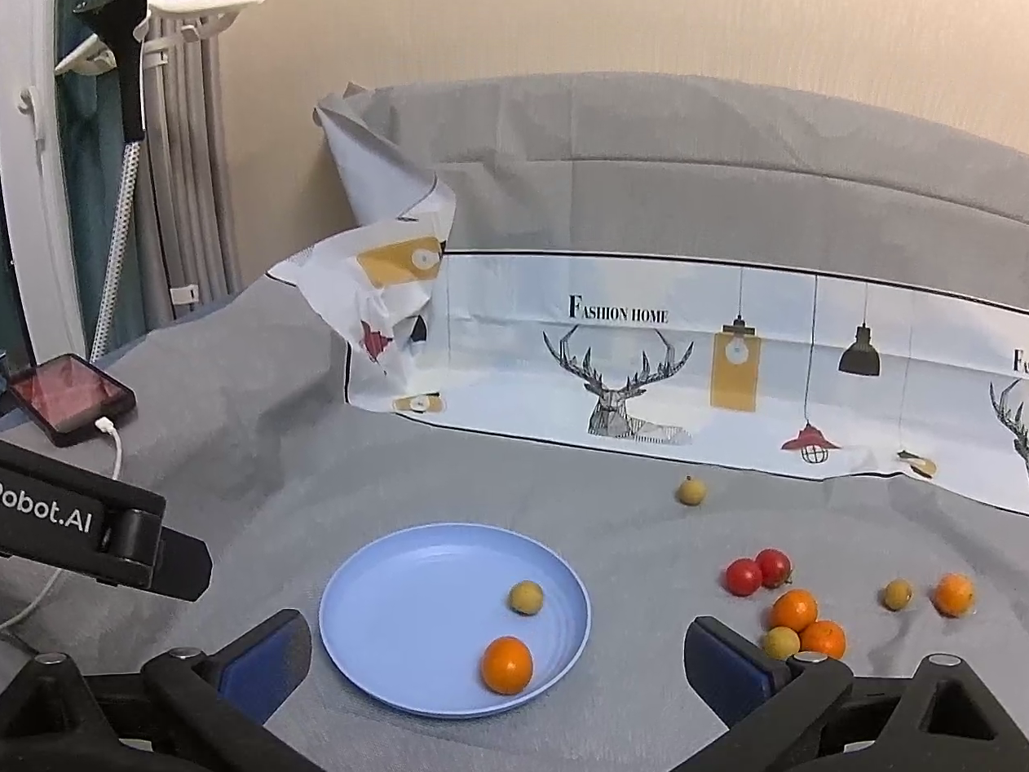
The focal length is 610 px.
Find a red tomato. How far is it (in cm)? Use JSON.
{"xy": [741, 578], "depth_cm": 46.4}
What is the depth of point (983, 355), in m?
0.587
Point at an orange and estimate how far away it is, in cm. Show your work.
Pixel: (505, 663)
Edges: (480, 665), (532, 665)
Span in pixels = 532 − 480 = 52 px
Actual span ≈ 3.4 cm
Distance from the camera = focal length × actual span / span in pixels = 610 × 3.4 / 52 = 39.9 cm
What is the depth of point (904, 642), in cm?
39.7
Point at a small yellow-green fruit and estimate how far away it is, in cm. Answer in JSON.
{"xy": [524, 600], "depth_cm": 44.5}
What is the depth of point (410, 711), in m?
0.361
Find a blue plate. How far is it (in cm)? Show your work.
Pixel: (411, 611)
Edges: (320, 620), (589, 620)
Span in pixels = 589 − 320 = 269 px
Actual span ≈ 19.3 cm
Distance from the camera = focal length × actual span / span in pixels = 610 × 19.3 / 269 = 43.8 cm
